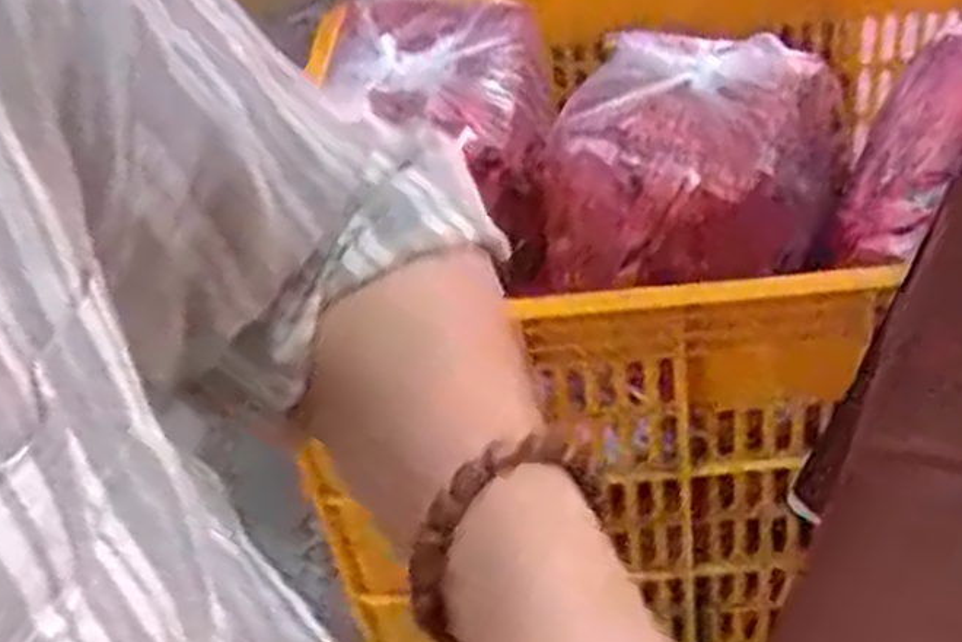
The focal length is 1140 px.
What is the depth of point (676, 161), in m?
0.738
